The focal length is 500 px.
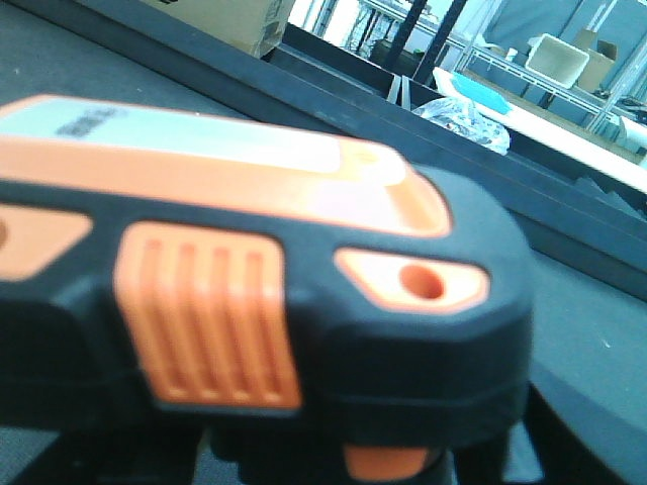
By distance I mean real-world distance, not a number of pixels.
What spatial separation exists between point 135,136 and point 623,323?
0.718 meters

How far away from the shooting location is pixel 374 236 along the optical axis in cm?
6.5

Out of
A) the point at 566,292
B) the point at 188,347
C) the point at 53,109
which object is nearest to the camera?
the point at 188,347

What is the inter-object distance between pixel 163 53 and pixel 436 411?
2.304ft

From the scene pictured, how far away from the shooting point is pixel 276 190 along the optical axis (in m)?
0.070

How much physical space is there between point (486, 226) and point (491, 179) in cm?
66.0

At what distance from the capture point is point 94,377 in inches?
2.42

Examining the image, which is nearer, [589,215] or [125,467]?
[125,467]

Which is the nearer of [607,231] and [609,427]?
[609,427]

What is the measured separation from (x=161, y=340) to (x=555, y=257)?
75.7 centimetres

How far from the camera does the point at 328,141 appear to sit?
9.3cm

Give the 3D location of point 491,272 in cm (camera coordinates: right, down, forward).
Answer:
(2.1, 0.6, 6.4)

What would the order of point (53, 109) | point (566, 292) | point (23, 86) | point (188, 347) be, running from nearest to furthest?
point (188, 347), point (53, 109), point (23, 86), point (566, 292)

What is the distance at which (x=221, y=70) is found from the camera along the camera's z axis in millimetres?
673

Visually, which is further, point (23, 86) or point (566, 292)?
point (566, 292)

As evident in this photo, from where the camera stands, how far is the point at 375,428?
0.213 feet

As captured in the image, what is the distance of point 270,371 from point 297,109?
2.139ft

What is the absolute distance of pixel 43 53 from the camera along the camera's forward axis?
0.603 metres

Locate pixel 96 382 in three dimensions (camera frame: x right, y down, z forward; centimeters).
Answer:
(-2.8, 1.9, 6.2)

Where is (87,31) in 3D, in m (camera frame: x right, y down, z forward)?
(-0.319, -0.262, 0.676)

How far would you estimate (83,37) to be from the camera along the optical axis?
2.244 feet

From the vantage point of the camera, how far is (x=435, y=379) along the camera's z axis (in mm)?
60

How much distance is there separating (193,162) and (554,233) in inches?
28.53
